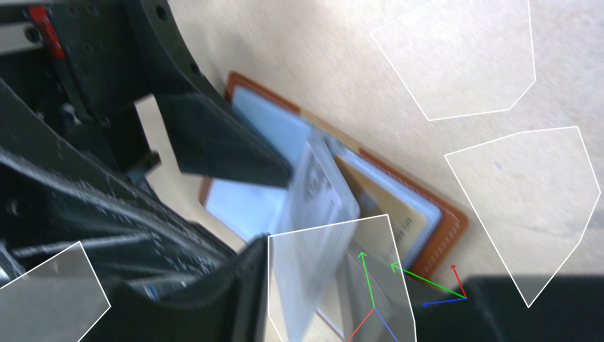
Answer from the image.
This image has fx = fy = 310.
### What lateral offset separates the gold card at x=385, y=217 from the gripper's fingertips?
right 3.8 cm

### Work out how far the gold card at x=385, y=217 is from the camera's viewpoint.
14.6 cm

